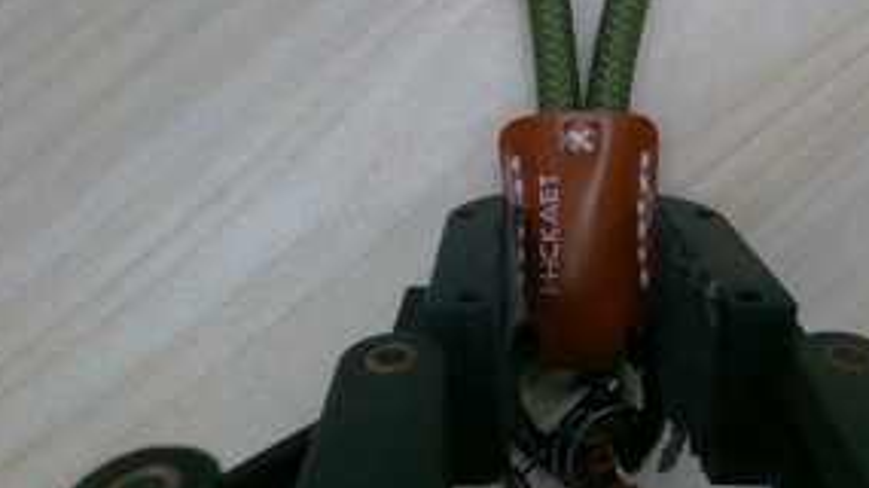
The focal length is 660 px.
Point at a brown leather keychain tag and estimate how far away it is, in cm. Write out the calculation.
Pixel: (577, 157)
Opposite edges: (579, 114), (579, 367)
Size in pixels = 367 − 114 = 253 px
Physical size ≈ 3.3 cm
Distance from the camera = focal length × physical size / size in pixels = 660 × 3.3 / 253 = 8.6 cm
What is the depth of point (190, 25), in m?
0.11
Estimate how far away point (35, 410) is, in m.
0.11
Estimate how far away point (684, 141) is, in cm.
11.3
